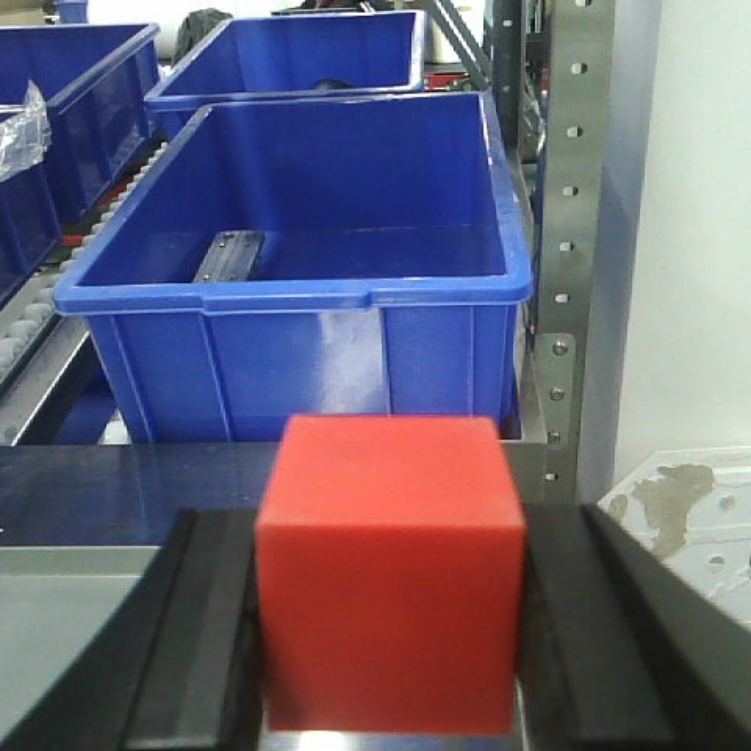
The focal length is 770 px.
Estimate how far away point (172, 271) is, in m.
0.745
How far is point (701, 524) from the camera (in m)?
0.848
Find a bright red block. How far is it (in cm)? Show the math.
Pixel: (391, 524)
Edge pixels: (258, 574), (521, 574)
Size in pixels = 521 − 258 = 263 px
True size ≈ 3.2 cm
Depth = focal length × true size / size in pixels = 770 × 3.2 / 263 = 9.4 cm
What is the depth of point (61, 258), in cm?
93.4
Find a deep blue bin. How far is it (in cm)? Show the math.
Pixel: (380, 304)
Edge pixels: (64, 279), (528, 258)
Size in pixels = √((528 − 64)² + (279 − 258)²) = 464 px
True size ≈ 34.0 cm
Depth = focal length × true size / size in pixels = 770 × 34.0 / 464 = 56.4 cm
